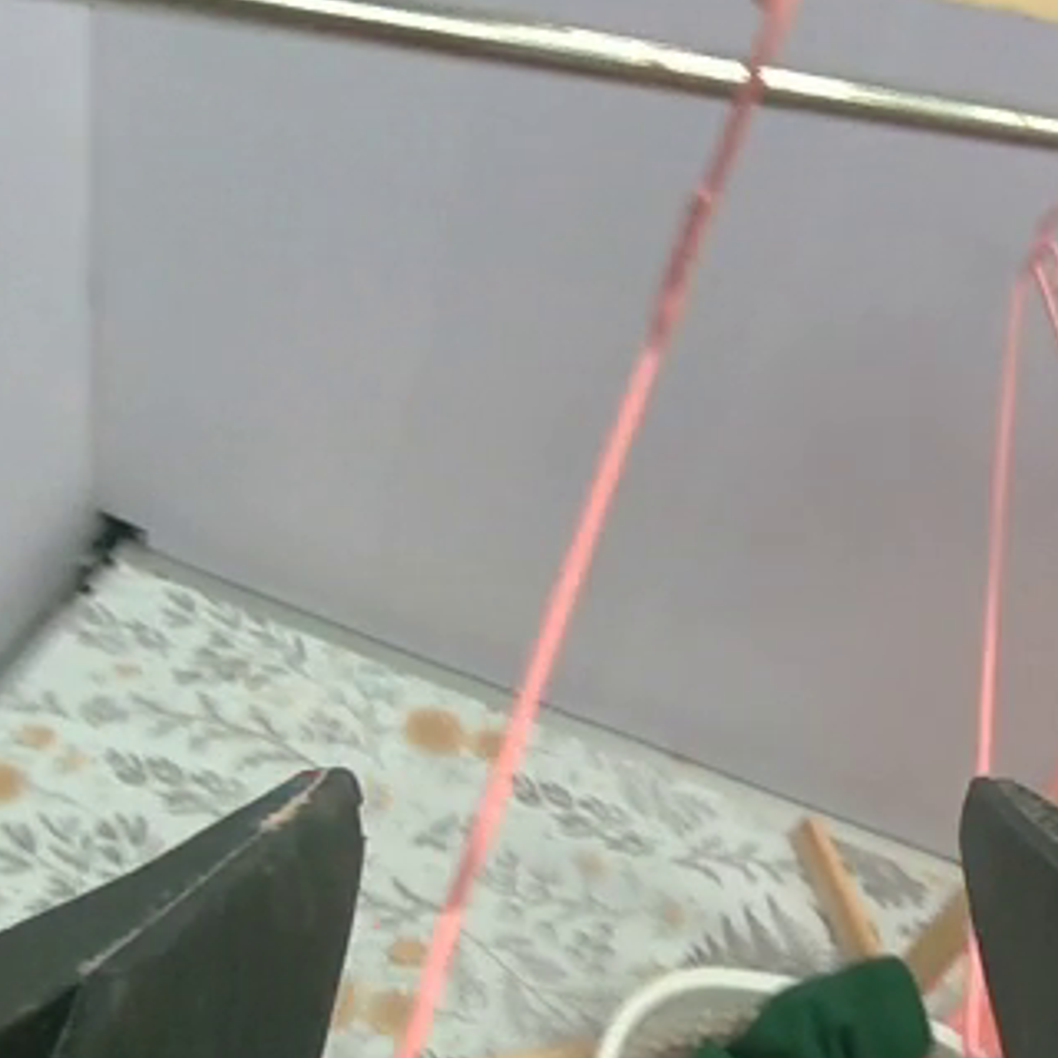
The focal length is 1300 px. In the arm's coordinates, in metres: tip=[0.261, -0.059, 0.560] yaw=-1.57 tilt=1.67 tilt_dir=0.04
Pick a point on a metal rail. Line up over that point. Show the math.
Metal rail: at (302, 4)
Going straight down, the gripper lands: below the image
Gap right in the image ≈ -0.077 m
Gap up in the image ≈ 0.158 m
Image right, in the arm's axes = (cos(yaw), sin(yaw)) = (cos(-1.57), sin(-1.57)) = (0.001, -1.000)
Image up, in the arm's axes = (-sin(yaw), cos(yaw)) = (1.000, 0.001)
Move = gap right * image right + gap up * image up = -0.077 * (0.001, -1.000) + 0.158 * (1.000, 0.001) = (0.158, 0.077) m
Goal = tip + move = (0.261, -0.059) + (0.158, 0.077) = (0.419, 0.018) m
Length of the move = sqrt(0.158^2 + 0.077^2) = 0.176 m
Lined up before the move (within 0.02 m)? 0.176 >= 0.02, so no
